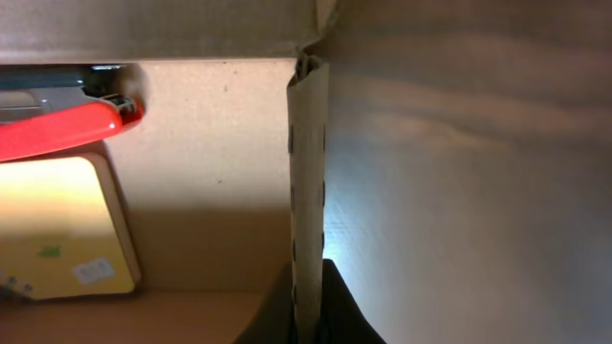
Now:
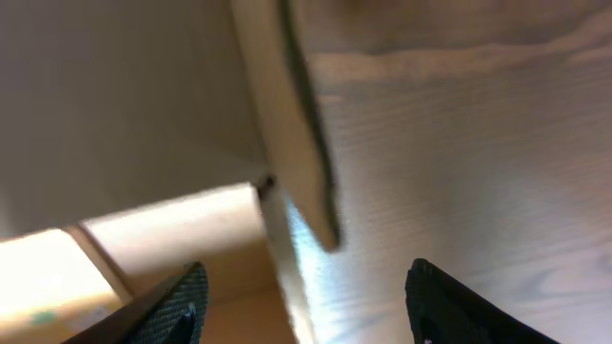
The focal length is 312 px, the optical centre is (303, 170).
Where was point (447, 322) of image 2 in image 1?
on the gripper
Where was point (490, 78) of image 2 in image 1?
out of view
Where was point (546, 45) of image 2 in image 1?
out of view
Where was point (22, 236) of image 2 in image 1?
moved
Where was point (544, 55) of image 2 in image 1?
out of view
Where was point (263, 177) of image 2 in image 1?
moved
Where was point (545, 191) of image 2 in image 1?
out of view
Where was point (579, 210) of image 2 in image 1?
out of view
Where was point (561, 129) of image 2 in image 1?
out of view
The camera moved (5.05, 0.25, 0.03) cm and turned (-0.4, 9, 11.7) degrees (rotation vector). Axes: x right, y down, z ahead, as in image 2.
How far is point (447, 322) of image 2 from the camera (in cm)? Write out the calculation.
Match in image 1: it moves with the camera, so can't triangulate
Depth ~ 7.1 cm
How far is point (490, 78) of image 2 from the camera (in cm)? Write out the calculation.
Match in image 1: out of view, so can't triangulate
Depth ~ 17.6 cm
